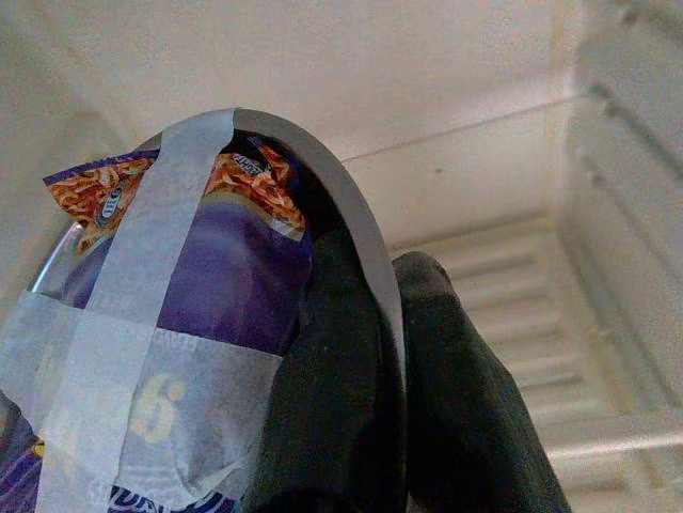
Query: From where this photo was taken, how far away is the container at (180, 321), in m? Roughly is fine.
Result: 0.08 meters.
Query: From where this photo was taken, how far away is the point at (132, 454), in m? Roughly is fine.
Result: 0.08 meters.
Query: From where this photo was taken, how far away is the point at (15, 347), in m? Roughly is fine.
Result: 0.12 meters.
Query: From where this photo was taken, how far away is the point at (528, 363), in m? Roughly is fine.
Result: 0.32 meters.
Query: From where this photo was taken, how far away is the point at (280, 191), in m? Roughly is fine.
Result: 0.10 meters.
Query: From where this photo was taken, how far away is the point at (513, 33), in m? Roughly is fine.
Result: 0.24 meters.
